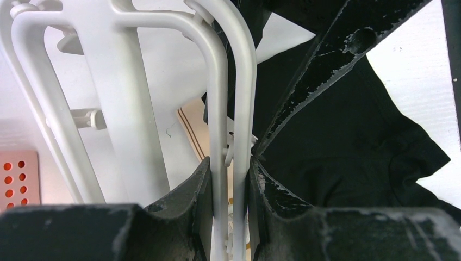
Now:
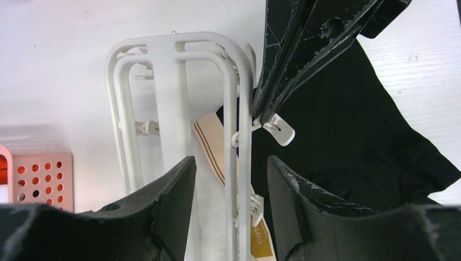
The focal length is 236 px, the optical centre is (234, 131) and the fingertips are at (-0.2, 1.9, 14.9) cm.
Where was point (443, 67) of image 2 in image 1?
[426, 58]
